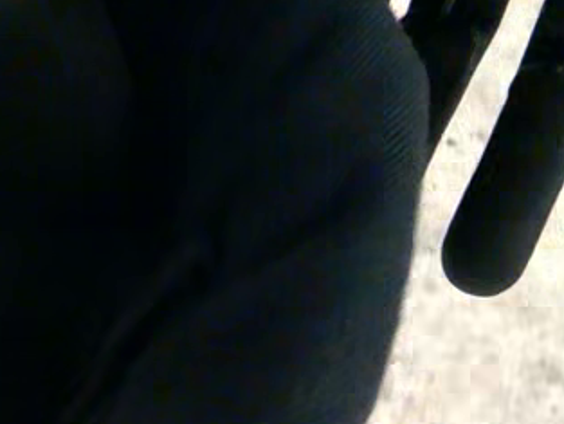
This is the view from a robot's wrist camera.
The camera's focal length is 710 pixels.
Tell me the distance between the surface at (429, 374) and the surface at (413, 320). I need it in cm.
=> About 3.4 centimetres.
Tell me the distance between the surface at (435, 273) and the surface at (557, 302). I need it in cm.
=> About 7.2 centimetres.
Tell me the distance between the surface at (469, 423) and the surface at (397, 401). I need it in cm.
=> About 4.3 centimetres.
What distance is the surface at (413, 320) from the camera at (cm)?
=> About 43.1 centimetres.
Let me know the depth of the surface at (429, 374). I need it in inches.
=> About 16.5 inches.
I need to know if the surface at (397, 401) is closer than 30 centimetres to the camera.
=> No.
